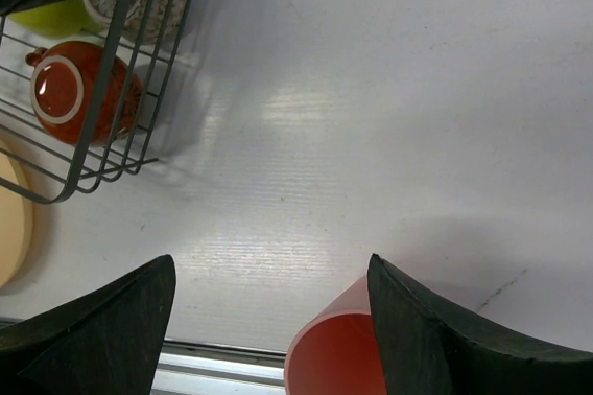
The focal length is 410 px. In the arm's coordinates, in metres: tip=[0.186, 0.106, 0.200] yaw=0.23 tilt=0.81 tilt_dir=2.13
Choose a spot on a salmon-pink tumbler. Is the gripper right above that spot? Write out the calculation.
Salmon-pink tumbler: pixel (349, 386)
Going straight down, the gripper lands at: (358, 211)
Error right in the image ≈ 0.009 m (measured parallel to the ground, though from here the point appears left of the landing spot)
Error up in the image ≈ -0.105 m
Image right, in the arm's axes = (cos(yaw), sin(yaw)) = (cos(0.23), sin(0.23)) = (0.974, 0.228)
Image up, in the arm's axes = (-sin(yaw), cos(yaw)) = (-0.228, 0.974)
Move = error right * image right + error up * image up = 0.009 * (0.974, 0.228) + (-0.105) * (-0.228, 0.974) = (0.033, -0.100) m
Target = tip + move = (0.186, 0.106) + (0.033, -0.100) = (0.219, 0.006) m
Length of the move = sqrt(0.033^2 + (-0.100)^2) = 0.105 m
Lined up (within 0.02 m)? 0.105 >= 0.02, so no
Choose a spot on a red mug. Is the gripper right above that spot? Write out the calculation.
Red mug: pixel (77, 93)
Going straight down, the gripper lands at: (358, 211)
Error right in the image ≈ -0.192 m
Error up in the image ≈ 0.090 m
Image right, in the arm's axes = (cos(yaw), sin(yaw)) = (cos(0.23), sin(0.23)) = (0.974, 0.228)
Image up, in the arm's axes = (-sin(yaw), cos(yaw)) = (-0.228, 0.974)
Move = error right * image right + error up * image up = -0.192 * (0.974, 0.228) + 0.090 * (-0.228, 0.974) = (-0.208, 0.044) m
Target = tip + move = (0.186, 0.106) + (-0.208, 0.044) = (-0.022, 0.150) m
Length of the move = sqrt((-0.208)^2 + 0.044^2) = 0.213 m
Lined up (within 0.02 m)? 0.213 >= 0.02, so no
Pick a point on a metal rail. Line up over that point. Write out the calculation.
Metal rail: pixel (213, 386)
Going straight down, the gripper lands at: (358, 211)
Error right in the image ≈ -0.136 m
Error up in the image ≈ -0.174 m
Image right, in the arm's axes = (cos(yaw), sin(yaw)) = (cos(0.23), sin(0.23)) = (0.974, 0.228)
Image up, in the arm's axes = (-sin(yaw), cos(yaw)) = (-0.228, 0.974)
Move = error right * image right + error up * image up = -0.136 * (0.974, 0.228) + (-0.174) * (-0.228, 0.974) = (-0.093, -0.200) m
Target = tip + move = (0.186, 0.106) + (-0.093, -0.200) = (0.093, -0.094) m
Length of the move = sqrt((-0.093)^2 + (-0.200)^2) = 0.221 m
Lined up before moving (within 0.02 m)? 0.221 >= 0.02, so no
